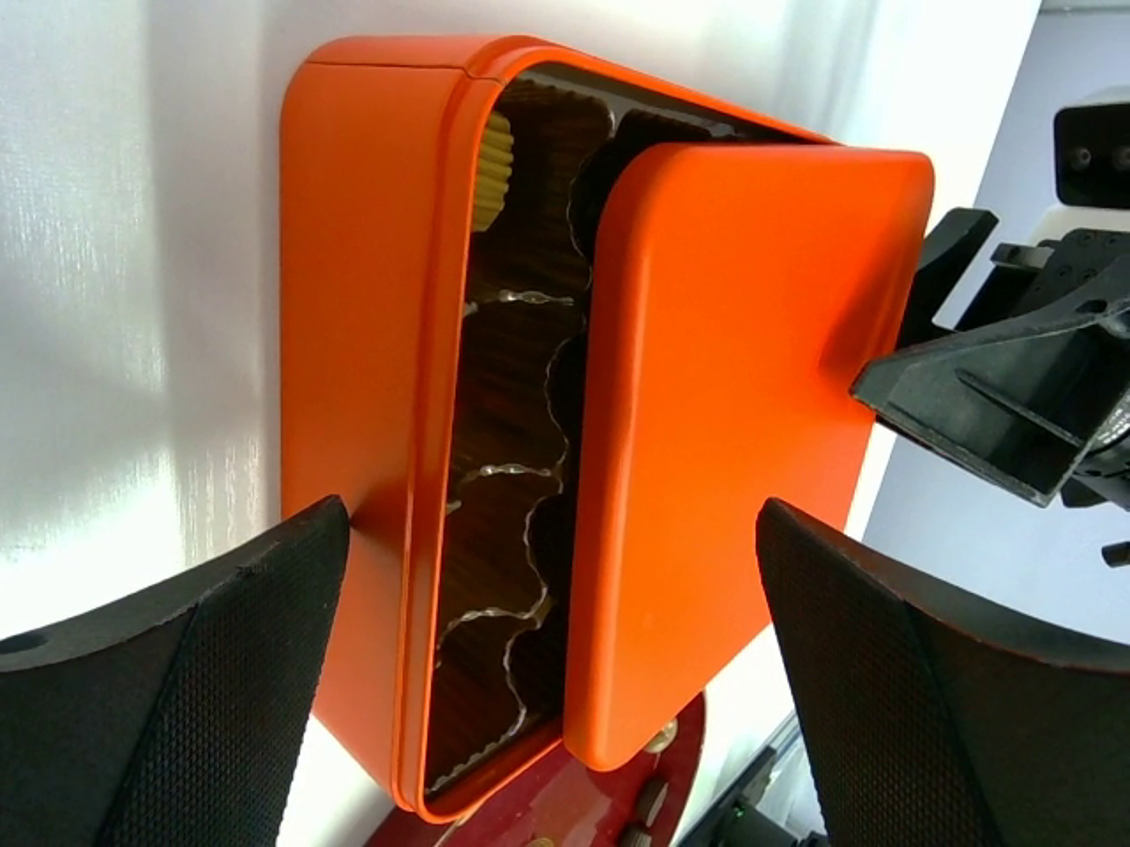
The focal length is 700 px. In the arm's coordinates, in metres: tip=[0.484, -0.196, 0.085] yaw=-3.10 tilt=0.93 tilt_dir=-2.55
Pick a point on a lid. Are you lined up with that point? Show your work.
Lid: at (751, 281)
Where the gripper would land, going straight down: (472, 474)
Gap right in the image ≈ 0.066 m
Gap up in the image ≈ 0.039 m
Image right, in the arm's axes = (cos(yaw), sin(yaw)) = (cos(-3.10), sin(-3.10)) = (-0.999, -0.042)
Image up, in the arm's axes = (-sin(yaw), cos(yaw)) = (0.042, -0.999)
Move = gap right × image right + gap up × image up = 0.066 × (-0.999, -0.042) + 0.039 × (0.042, -0.999) = (-0.064, -0.042) m
New position = tip + move = (0.484, -0.196) + (-0.064, -0.042) = (0.420, -0.238) m
Distance to move = √((-0.064)² + (-0.042)²) = 0.077 m
Lined up (within 0.02 m)? 0.077 ≥ 0.02, so no
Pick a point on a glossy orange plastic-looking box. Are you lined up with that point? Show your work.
Glossy orange plastic-looking box: at (747, 246)
Where the gripper would land, going straight down: (472, 474)
Gap right in the image ≈ 0.062 m
Gap up in the image ≈ 0.048 m
Image right, in the arm's axes = (cos(yaw), sin(yaw)) = (cos(-3.10), sin(-3.10)) = (-0.999, -0.042)
Image up, in the arm's axes = (-sin(yaw), cos(yaw)) = (0.042, -0.999)
Move = gap right × image right + gap up × image up = 0.062 × (-0.999, -0.042) + 0.048 × (0.042, -0.999) = (-0.060, -0.051) m
New position = tip + move = (0.484, -0.196) + (-0.060, -0.051) = (0.424, -0.247) m
Distance to move = √((-0.060)² + (-0.051)²) = 0.079 m
Lined up (within 0.02 m)? 0.079 ≥ 0.02, so no
